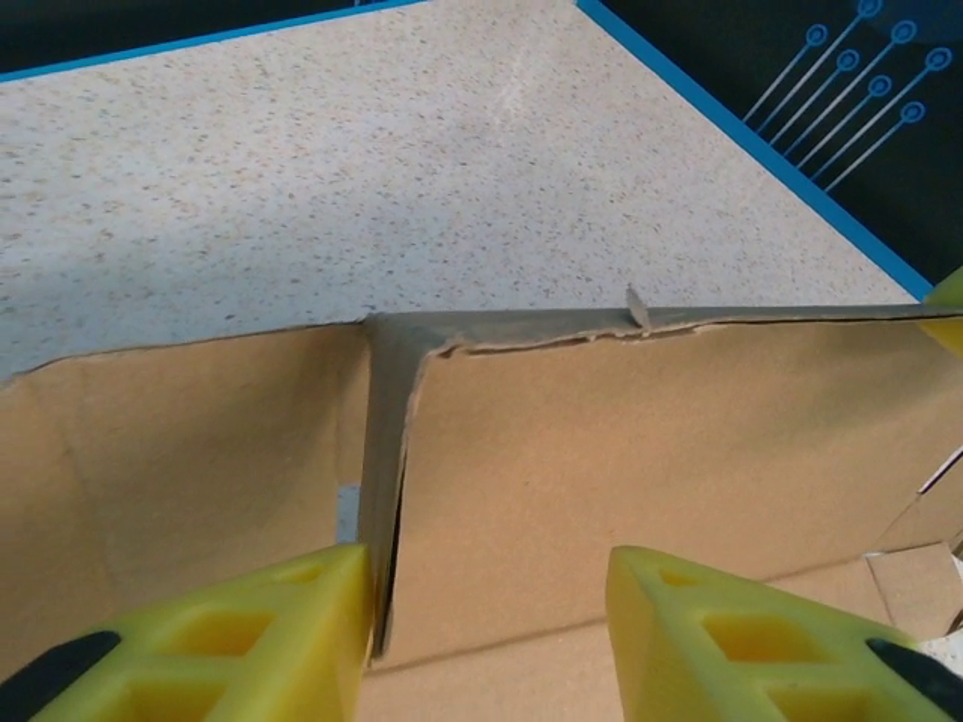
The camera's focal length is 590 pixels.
Does the cardboard at <754, 442> appear on the right-hand side relative to the gripper? Answer yes or no.
yes

Along the gripper's pointing direction, how far is the fingertip plane from the cardboard at <754, 442>? A rough figure will do.
108 millimeters ahead.

